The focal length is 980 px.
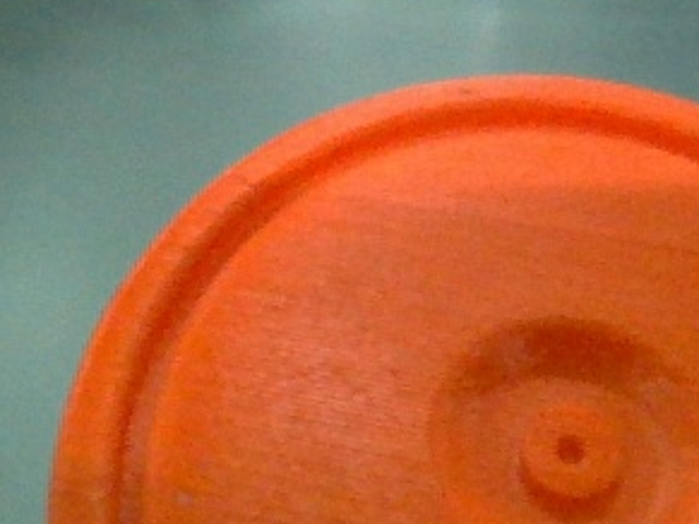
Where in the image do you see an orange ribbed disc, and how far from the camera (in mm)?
[575,460], 72 mm

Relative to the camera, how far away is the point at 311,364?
0.08m

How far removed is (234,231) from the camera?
0.08 metres

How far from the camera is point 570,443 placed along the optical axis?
7.4cm

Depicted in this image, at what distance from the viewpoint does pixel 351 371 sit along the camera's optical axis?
78mm

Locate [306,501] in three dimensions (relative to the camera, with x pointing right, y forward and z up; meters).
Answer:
(-0.003, 0.075, -0.018)

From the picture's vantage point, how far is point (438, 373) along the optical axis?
0.255 ft

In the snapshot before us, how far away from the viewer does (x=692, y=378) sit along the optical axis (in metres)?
0.08

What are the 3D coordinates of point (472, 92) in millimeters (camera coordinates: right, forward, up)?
(10, 79, 14)

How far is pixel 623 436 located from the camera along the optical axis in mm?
75

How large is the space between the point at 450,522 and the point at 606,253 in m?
0.03

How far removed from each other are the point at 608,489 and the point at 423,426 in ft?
0.05

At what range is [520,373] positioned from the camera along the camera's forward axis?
0.255ft
